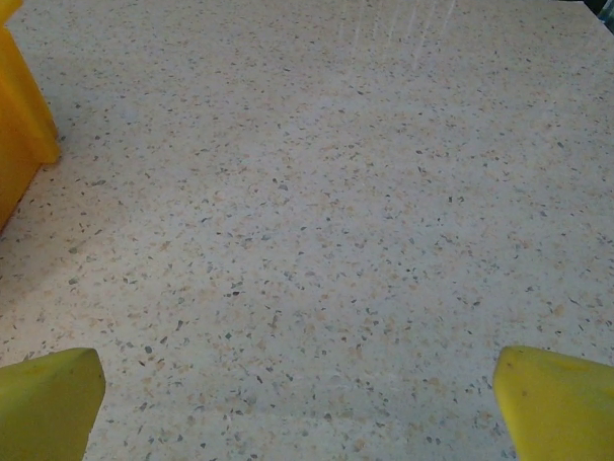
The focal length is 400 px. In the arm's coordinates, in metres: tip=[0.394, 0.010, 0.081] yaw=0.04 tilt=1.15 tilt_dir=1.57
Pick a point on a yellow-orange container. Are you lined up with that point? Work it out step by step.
Yellow-orange container: at (9, 122)
Where the gripper would land if lowered vertically: (283, 435)
Gap right in the image: about -0.132 m
Gap up in the image: about 0.123 m
Image right, in the arm's axes = (cos(yaw), sin(yaw)) = (cos(0.04), sin(0.04)) = (0.999, 0.040)
Image up, in the arm's axes = (-sin(yaw), cos(yaw)) = (-0.040, 0.999)
Move = gap right * image right + gap up * image up = -0.132 * (0.999, 0.040) + 0.123 * (-0.040, 0.999) = (-0.137, 0.118) m
New position = tip + move = (0.394, 0.010) + (-0.137, 0.118) = (0.257, 0.128) m
Length of the move = sqrt((-0.137)^2 + 0.118^2) = 0.181 m
Lined up (within 0.02 m)? 0.181 >= 0.02, so no
